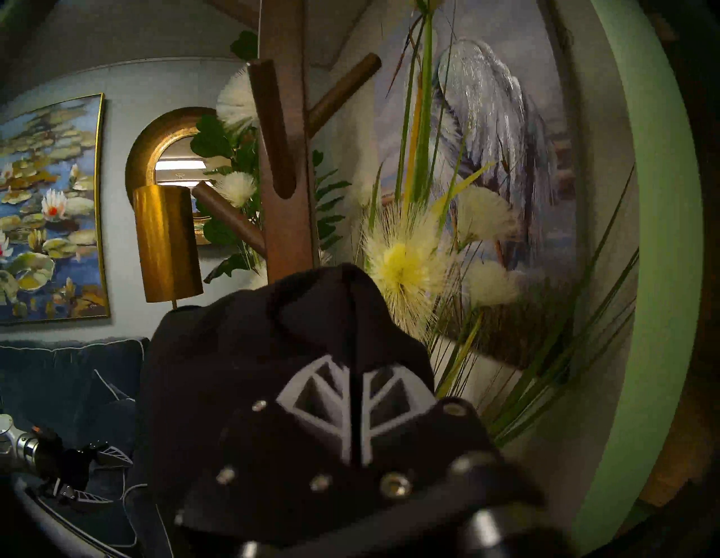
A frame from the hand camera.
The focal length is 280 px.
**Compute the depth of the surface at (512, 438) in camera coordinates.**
~50.6 centimeters

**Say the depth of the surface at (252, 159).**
~112.2 centimeters

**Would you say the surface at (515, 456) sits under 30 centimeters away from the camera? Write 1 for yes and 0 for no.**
0

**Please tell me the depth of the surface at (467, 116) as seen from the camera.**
~61.4 centimeters

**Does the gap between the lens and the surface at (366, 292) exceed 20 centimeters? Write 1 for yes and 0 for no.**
0

